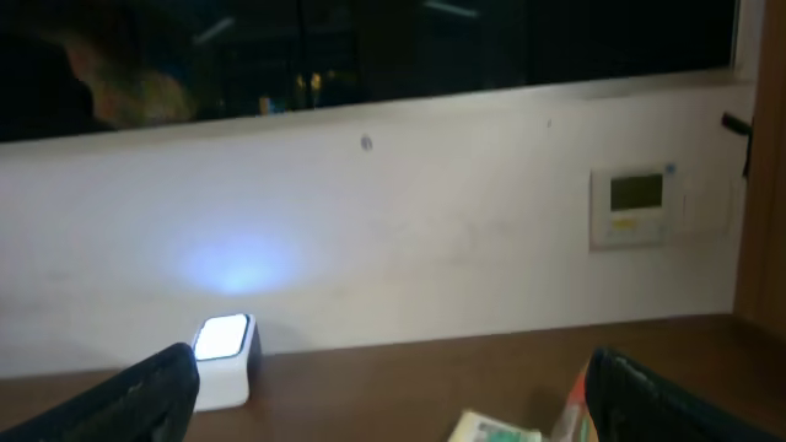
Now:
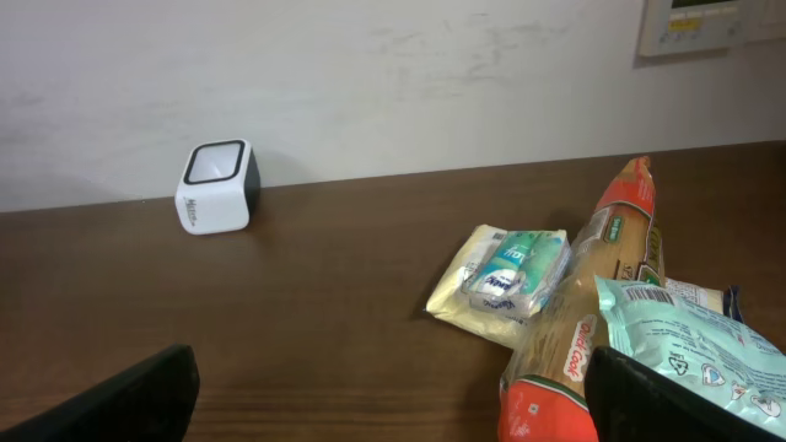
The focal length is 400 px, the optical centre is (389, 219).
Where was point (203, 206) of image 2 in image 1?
[206, 384]
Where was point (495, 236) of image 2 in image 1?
[480, 426]
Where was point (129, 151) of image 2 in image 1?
[139, 320]
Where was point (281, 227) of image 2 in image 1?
[280, 404]
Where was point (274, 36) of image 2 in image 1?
[286, 226]
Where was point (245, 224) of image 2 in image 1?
[244, 400]
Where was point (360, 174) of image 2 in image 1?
[354, 343]
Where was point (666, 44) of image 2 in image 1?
[612, 237]
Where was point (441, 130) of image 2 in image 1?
[429, 304]
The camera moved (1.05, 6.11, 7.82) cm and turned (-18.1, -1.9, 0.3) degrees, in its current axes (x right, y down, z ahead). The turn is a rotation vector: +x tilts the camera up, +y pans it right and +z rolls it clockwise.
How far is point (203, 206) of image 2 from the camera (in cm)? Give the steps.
Match in image 1: (206, 384)
Lens distortion: small
Without the rotation = (206, 384) rotated by (18.1, 1.9, -0.3) degrees = (235, 249)
Disparity in y = 249 − 206 = 43 px
Pixels from centre = 249 − 219 = 30 px
Depth = (focal length × move down − pixels from centre × move ahead) ÷ disparity = (400 × 6.11 − 30 × 7.82) ÷ 43 = (2444 − 234.6) ÷ 43 = 2209.4 ÷ 43 = 51.4 cm
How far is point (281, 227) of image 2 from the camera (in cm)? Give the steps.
Match in image 1: (280, 404)
Lens distortion: small
Without the rotation = (280, 404) rotated by (18.1, 1.9, -0.3) degrees = (303, 266)
Disparity in y = 266 − 227 = 39 px
Pixels from centre = 266 − 219 = 47 px
Depth = (focal length × move down − pixels from centre × move ahead) ÷ disparity = (400 × 6.11 − 47 × 7.82) ÷ 39 = (2444 − 367.54) ÷ 39 = 2076.46 ÷ 39 = 53.2 cm
